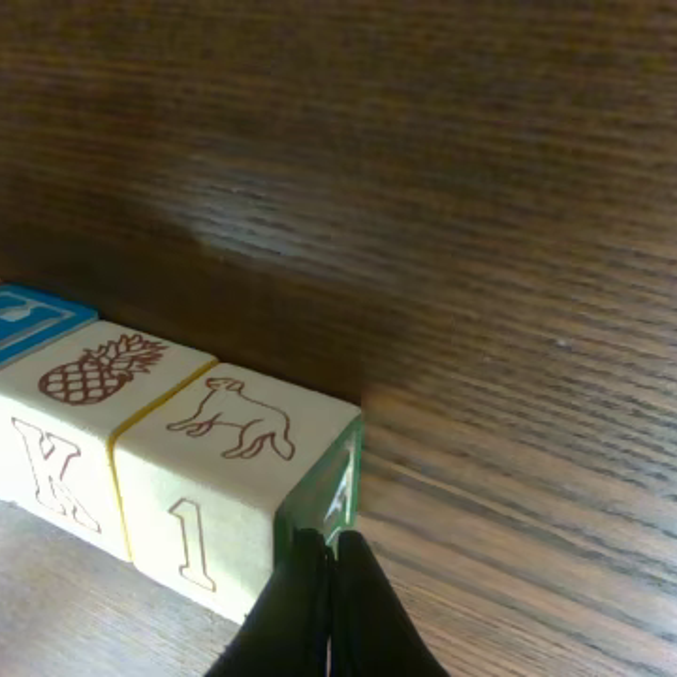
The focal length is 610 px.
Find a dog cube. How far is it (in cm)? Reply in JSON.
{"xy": [237, 461], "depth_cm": 9.3}
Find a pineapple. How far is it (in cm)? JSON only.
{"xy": [81, 382], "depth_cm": 10.8}
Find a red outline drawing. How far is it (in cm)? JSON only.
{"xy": [262, 422], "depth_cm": 10.2}
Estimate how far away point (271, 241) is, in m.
0.105
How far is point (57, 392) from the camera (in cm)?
10.5
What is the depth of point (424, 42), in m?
0.081
